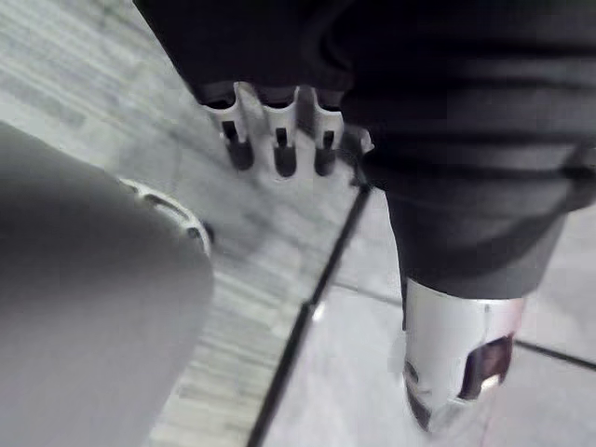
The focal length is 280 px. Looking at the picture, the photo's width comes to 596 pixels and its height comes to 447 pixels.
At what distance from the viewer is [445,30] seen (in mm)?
42

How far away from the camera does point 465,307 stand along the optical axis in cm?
6.6

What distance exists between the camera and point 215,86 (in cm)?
10.3

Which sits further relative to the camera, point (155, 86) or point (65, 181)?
point (155, 86)

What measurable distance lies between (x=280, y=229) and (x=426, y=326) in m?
0.602

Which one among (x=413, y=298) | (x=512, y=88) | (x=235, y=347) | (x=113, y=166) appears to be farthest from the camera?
(x=235, y=347)

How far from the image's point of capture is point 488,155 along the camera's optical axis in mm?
49

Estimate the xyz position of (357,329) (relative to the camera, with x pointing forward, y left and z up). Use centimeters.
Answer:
(57.4, -10.3, -19.6)

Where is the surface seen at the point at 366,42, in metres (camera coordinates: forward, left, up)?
(0.047, -0.010, 0.032)

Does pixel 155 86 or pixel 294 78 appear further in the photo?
pixel 155 86

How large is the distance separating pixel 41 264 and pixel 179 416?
2.080 ft

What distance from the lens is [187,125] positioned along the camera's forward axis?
589 millimetres

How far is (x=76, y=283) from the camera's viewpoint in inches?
4.36

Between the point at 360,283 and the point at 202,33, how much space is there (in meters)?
0.597

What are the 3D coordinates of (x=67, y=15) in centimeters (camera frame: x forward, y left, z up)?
(50.6, 44.3, 40.4)

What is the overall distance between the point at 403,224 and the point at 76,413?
13.6 centimetres

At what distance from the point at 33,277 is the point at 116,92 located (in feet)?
1.940

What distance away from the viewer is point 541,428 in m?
0.279

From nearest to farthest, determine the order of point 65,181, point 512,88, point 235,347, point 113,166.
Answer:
1. point 512,88
2. point 65,181
3. point 113,166
4. point 235,347

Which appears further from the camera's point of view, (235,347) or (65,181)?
(235,347)

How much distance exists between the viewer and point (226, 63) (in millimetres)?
87

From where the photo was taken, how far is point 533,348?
1.041 feet

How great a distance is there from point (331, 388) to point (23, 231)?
1.863 ft
